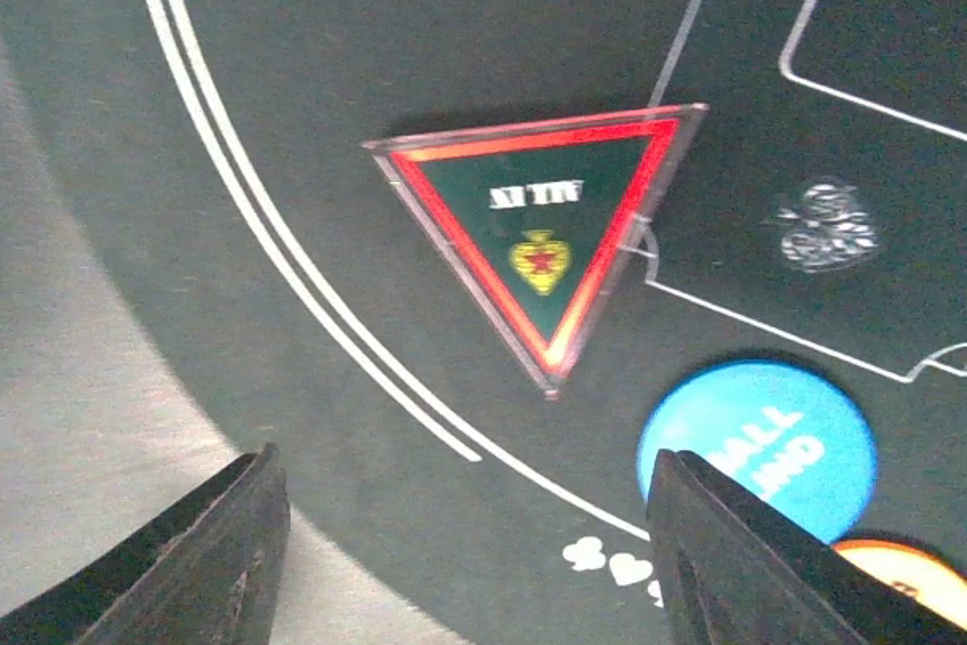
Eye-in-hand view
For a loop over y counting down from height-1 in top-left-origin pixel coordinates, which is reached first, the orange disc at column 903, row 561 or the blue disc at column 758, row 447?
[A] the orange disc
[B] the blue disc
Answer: [A] the orange disc
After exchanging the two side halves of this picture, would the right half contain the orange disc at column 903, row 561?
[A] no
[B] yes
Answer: [A] no
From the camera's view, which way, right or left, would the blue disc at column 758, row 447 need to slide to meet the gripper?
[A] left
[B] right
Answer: [A] left
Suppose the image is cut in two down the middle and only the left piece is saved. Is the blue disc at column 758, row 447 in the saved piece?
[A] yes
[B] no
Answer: [B] no
